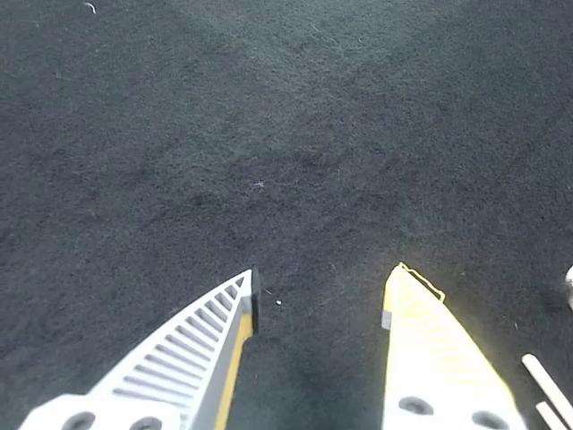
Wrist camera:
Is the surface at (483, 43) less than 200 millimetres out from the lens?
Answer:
no
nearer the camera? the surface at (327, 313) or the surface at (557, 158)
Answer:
the surface at (327, 313)
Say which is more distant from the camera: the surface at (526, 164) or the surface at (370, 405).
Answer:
the surface at (526, 164)
